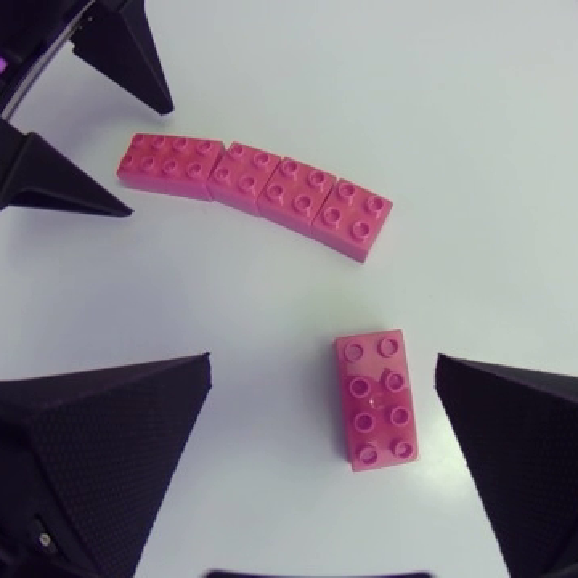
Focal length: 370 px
Q: width check, the single large brick vs 0.02 m: is it wider
A: Yes
Q: Please tell me the depth of the single large brick as seen from the camera.
A: 0.153 m
